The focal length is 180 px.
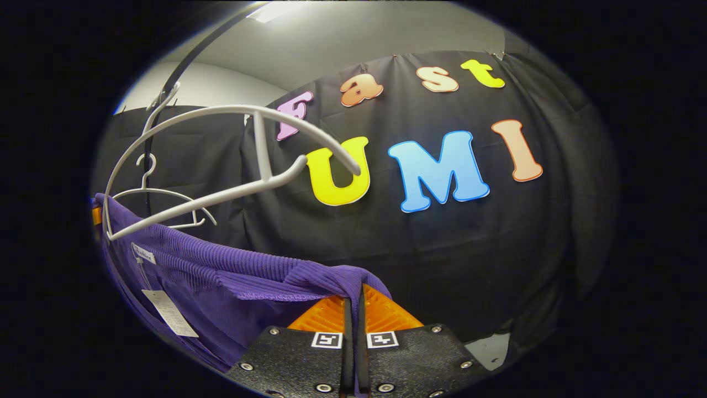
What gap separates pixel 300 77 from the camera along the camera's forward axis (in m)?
1.79

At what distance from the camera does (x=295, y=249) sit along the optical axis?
750 mm

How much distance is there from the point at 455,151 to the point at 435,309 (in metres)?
0.66

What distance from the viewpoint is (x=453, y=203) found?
512mm

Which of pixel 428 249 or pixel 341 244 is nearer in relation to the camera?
pixel 428 249

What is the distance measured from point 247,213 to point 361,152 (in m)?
0.75

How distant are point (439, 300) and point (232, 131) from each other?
1555 mm

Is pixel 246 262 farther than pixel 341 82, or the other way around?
pixel 341 82

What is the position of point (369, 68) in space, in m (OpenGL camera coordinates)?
(0.076, 0.771, -0.651)

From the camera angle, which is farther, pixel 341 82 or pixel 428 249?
pixel 341 82

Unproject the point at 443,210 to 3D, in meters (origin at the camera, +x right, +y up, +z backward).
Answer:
(0.286, -0.028, -0.524)

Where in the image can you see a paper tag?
(168, 312)

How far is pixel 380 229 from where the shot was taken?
23.88 inches

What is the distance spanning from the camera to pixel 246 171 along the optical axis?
3.010 ft

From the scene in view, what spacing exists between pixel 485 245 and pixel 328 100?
968mm

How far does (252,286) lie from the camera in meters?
0.11

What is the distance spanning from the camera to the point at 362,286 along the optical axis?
0.438 feet

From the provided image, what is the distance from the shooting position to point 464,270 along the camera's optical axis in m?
0.49
